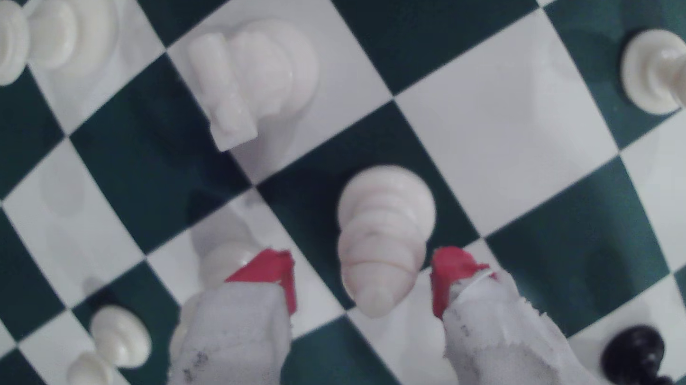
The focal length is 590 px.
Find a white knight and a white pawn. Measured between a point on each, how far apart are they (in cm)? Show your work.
White knight: pixel (253, 77), depth ≈ 9.8 cm
White pawn: pixel (675, 77), depth ≈ 9.8 cm
Difference across the image ≈ 7.8 cm
Depth difference = 9.8 − 9.8 = 0.0 cm
Distance = √(difference across the image² + depth difference²) = √(7.8² + 0.0²) = 7.8 cm
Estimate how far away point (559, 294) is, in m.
0.132
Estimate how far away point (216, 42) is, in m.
0.089
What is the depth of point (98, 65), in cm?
12.2
